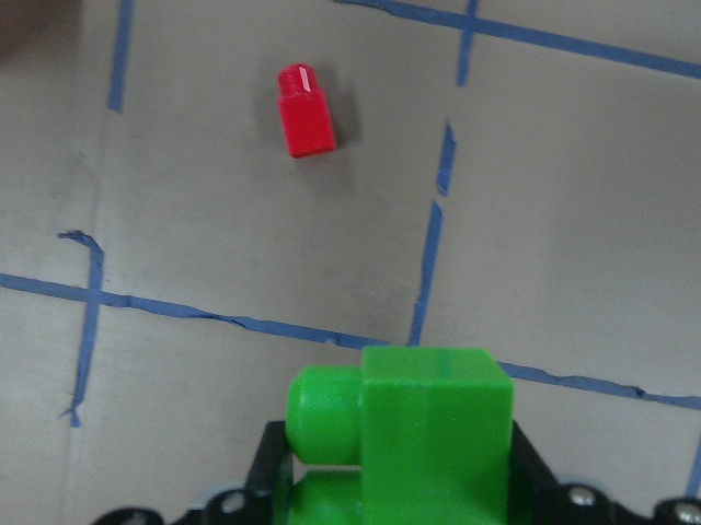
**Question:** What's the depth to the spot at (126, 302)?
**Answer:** 37.5 centimeters

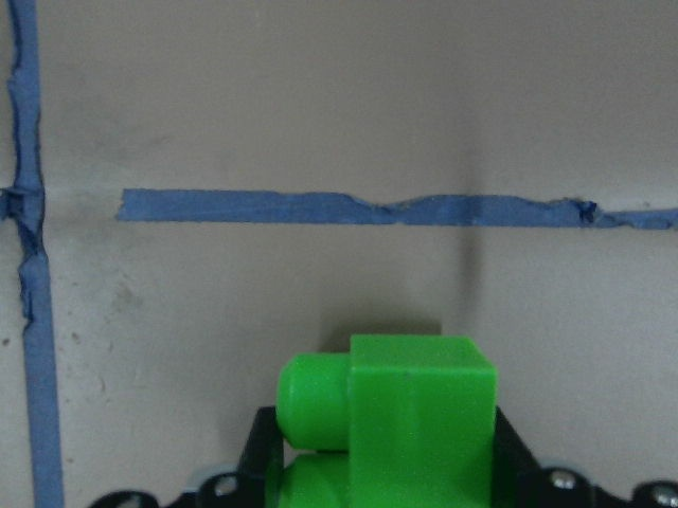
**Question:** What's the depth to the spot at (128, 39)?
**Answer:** 14.9 centimeters

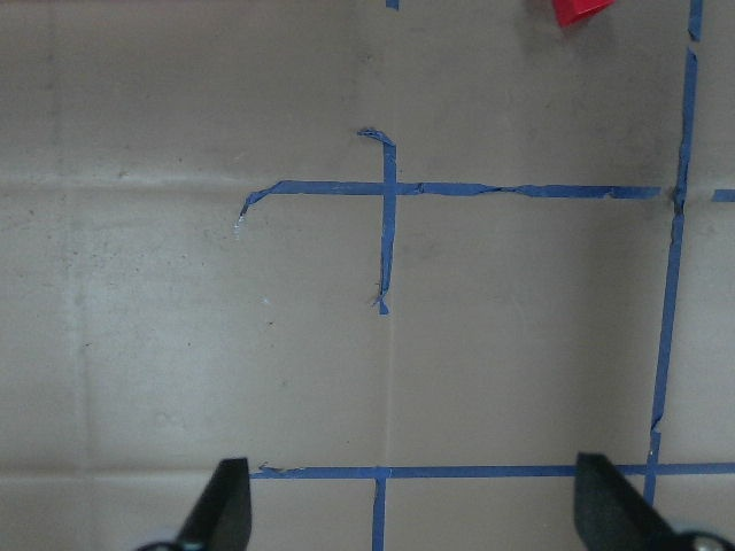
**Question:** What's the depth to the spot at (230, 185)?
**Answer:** 41.5 centimeters

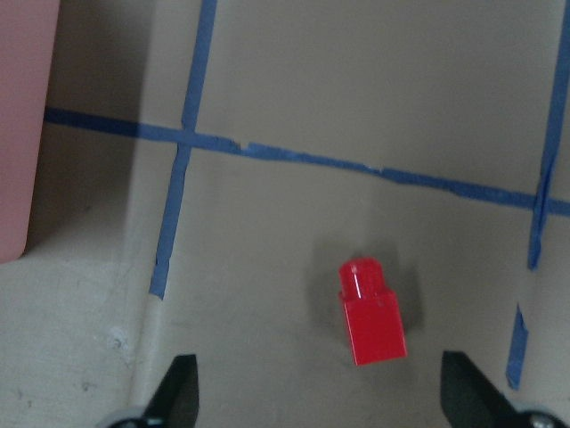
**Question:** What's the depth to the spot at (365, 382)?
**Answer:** 26.9 centimeters

